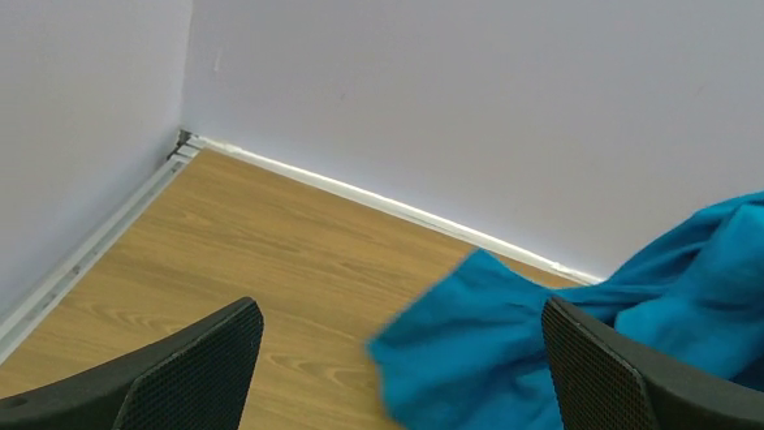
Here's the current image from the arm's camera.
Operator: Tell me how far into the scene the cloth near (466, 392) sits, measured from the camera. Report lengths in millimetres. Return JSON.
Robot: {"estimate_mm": 449}
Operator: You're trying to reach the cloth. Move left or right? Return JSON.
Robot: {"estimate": "right"}
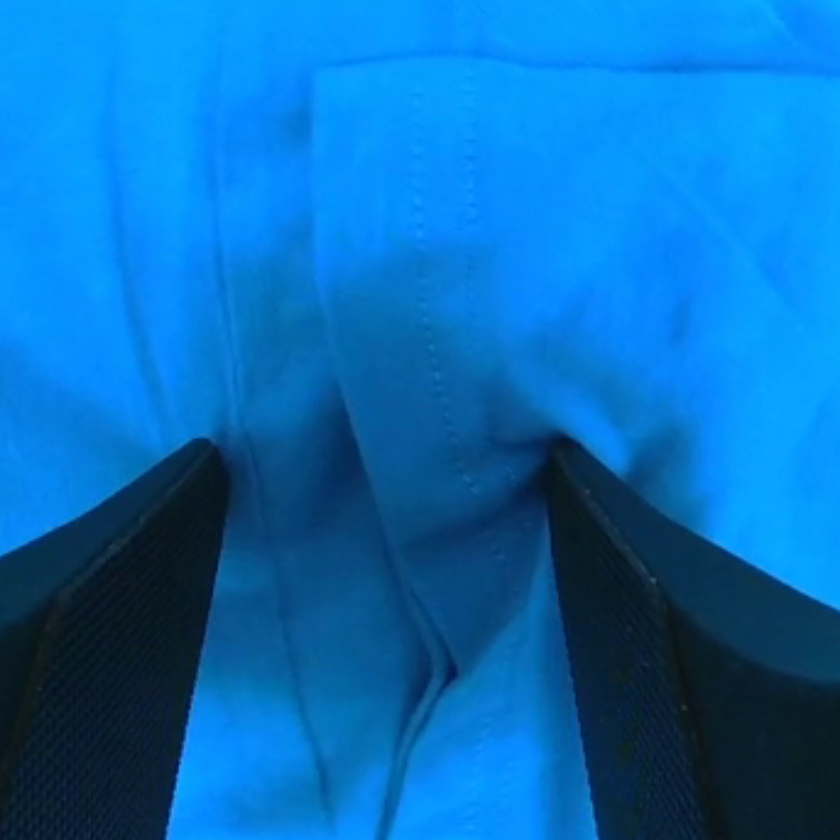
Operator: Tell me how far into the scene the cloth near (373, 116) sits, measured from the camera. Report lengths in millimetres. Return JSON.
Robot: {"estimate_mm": 135}
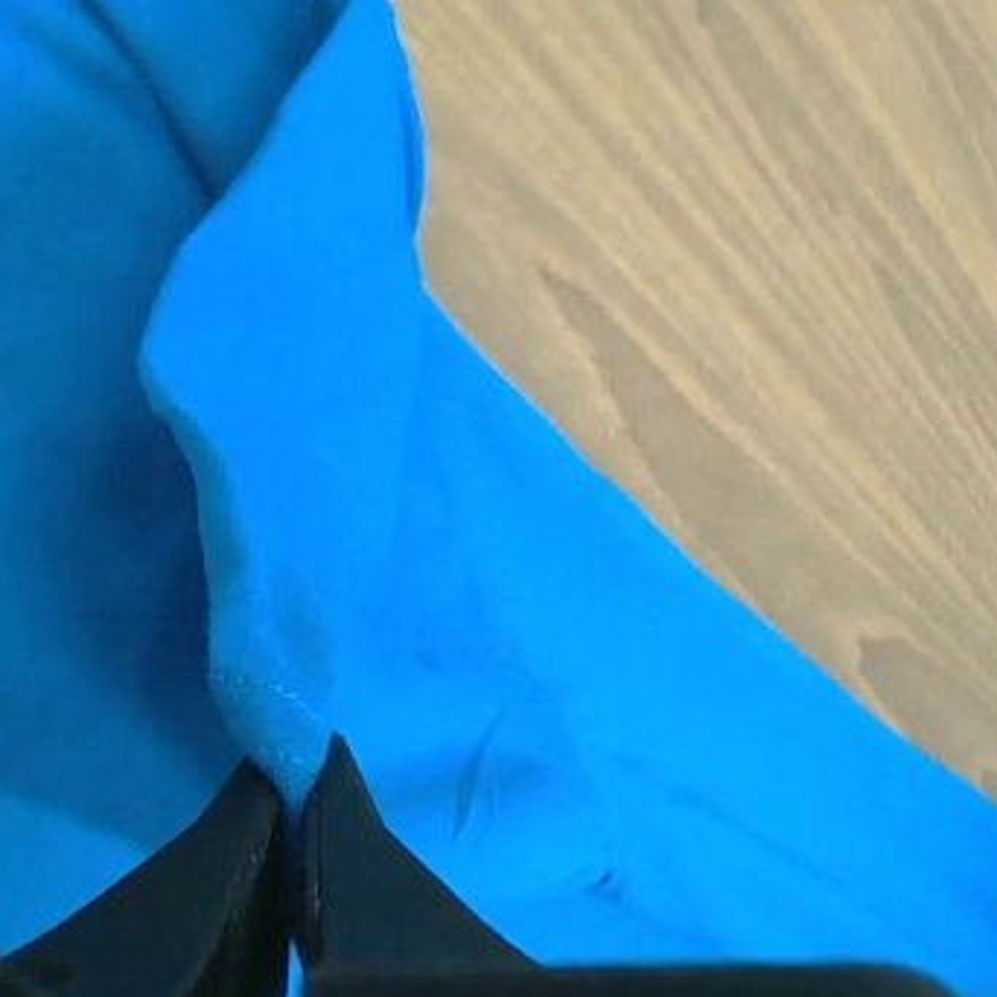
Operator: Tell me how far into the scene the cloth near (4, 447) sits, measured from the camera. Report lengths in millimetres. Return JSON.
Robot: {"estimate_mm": 230}
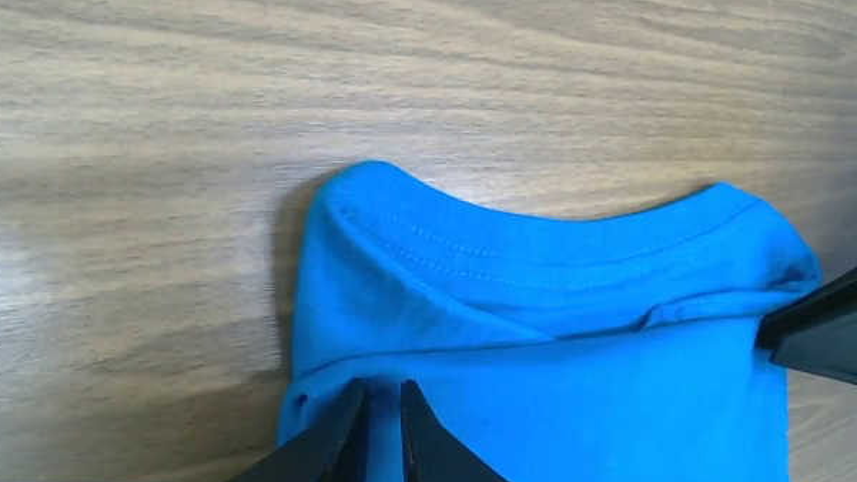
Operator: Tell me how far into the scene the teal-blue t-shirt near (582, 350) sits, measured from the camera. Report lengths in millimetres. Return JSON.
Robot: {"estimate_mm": 184}
